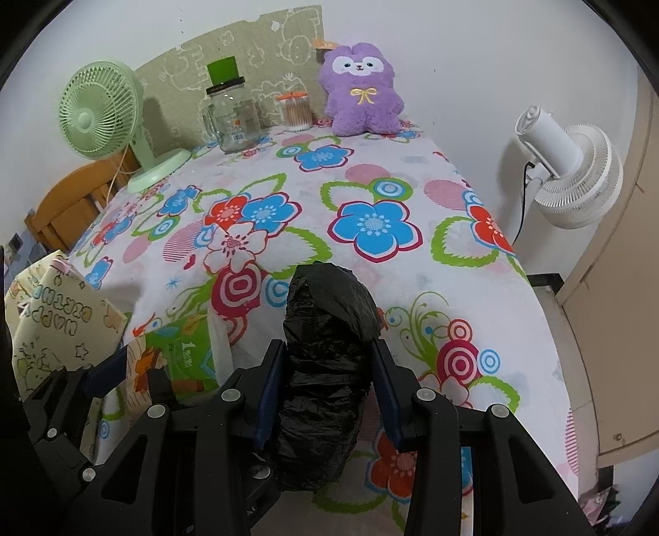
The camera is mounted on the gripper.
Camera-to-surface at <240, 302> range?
About 18.1 centimetres.

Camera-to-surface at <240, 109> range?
About 34.7 centimetres.

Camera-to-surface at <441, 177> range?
About 26.4 centimetres.

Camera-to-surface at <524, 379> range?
About 11.5 centimetres.

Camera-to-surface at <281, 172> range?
About 31.0 centimetres.

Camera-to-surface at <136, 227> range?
About 29.6 centimetres.

